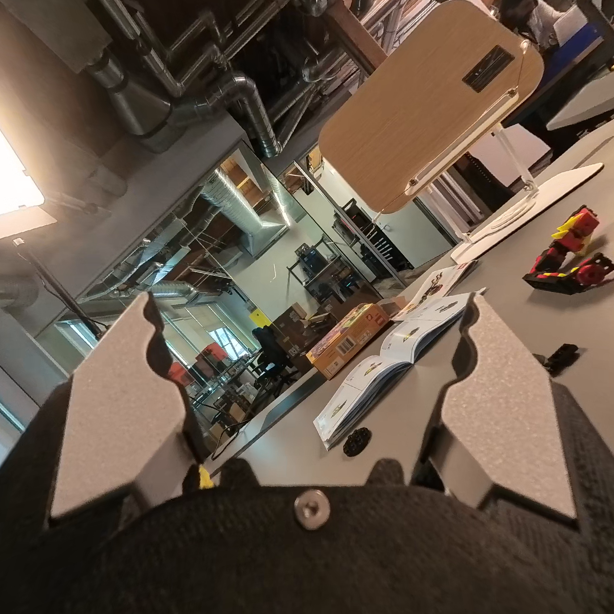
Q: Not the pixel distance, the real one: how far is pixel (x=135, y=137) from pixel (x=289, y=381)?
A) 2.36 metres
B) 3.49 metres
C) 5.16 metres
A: B
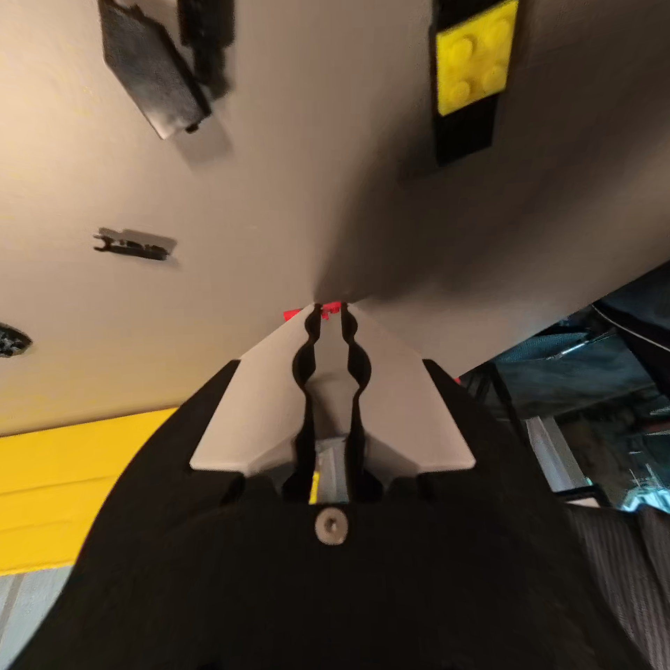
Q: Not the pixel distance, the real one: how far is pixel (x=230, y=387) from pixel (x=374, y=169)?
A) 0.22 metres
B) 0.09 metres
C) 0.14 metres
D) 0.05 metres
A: B
